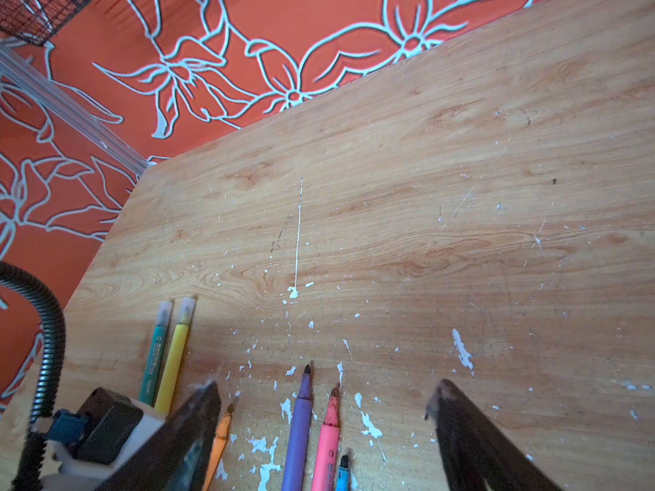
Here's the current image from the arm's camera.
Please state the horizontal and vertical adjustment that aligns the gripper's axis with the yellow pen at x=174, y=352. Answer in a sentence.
The in-plane displacement from the gripper axis to the yellow pen at x=174, y=352 amounts to 18.3 centimeters to the left and 18.2 centimeters down.
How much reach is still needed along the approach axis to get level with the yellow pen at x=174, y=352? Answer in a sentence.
In the gripper's forward direction, the gap from the tips to the yellow pen at x=174, y=352 measures 18.3 centimeters.
